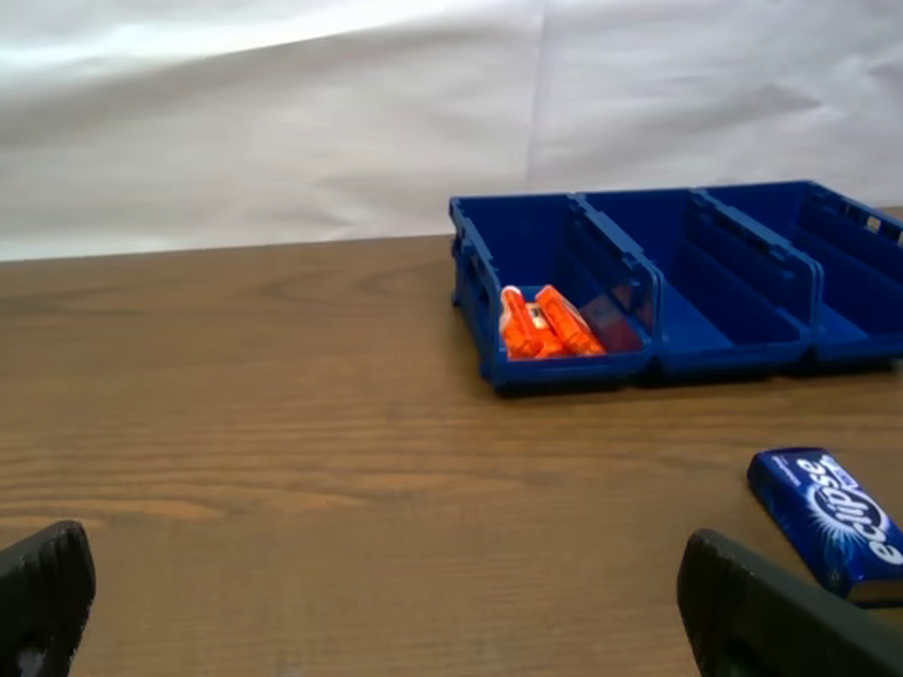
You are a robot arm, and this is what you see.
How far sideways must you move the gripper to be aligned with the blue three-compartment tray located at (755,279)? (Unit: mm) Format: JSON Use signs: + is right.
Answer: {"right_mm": 237}
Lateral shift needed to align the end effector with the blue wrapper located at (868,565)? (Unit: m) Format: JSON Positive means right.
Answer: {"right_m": 0.201}
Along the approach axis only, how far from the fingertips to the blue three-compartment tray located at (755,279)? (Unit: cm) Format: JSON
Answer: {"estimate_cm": 32.9}
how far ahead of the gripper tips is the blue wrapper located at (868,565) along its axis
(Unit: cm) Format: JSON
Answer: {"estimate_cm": 12.8}
